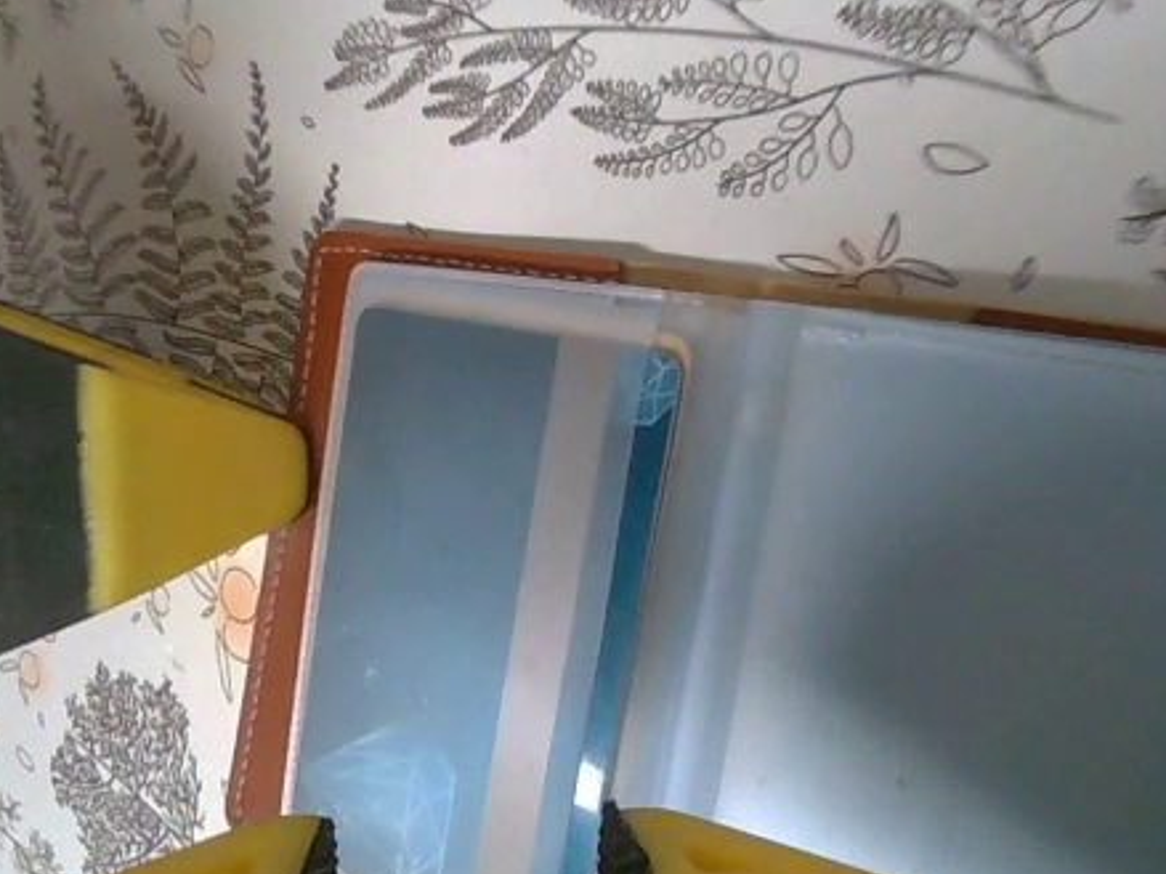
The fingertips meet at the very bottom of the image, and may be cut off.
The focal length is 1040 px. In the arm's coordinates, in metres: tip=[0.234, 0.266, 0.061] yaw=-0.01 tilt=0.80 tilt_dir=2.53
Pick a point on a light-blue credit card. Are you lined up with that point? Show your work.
Light-blue credit card: at (463, 572)
Going straight down, the gripper lands at: (717, 734)
Gap right in the picture ≈ -0.033 m
Gap up in the picture ≈ 0.020 m
Picture right, in the arm's axes = (cos(yaw), sin(yaw)) = (cos(-0.01), sin(-0.01)) = (1.000, -0.010)
Picture up, in the arm's axes = (-sin(yaw), cos(yaw)) = (0.010, 1.000)
Move = gap right · picture right + gap up · picture up = -0.033 · (1.000, -0.010) + 0.020 · (0.010, 1.000) = (-0.033, 0.020) m
Target = tip + move = (0.234, 0.266) + (-0.033, 0.020) = (0.201, 0.286) m
Distance to move = √((-0.033)² + 0.020²) = 0.039 m
Lined up (within 0.02 m)? 0.039 ≥ 0.02, so no
